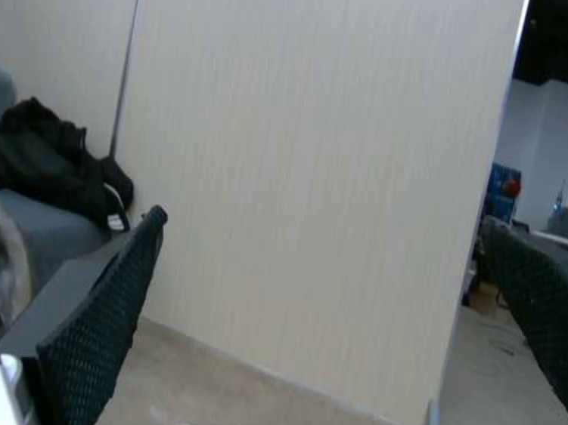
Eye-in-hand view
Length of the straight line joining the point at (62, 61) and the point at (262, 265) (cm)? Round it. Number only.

95

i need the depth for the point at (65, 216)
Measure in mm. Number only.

1113

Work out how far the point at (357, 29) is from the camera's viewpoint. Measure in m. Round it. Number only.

1.26

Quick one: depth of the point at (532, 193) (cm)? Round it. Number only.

539

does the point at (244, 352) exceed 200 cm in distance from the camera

No.

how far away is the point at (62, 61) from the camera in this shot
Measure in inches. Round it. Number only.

56

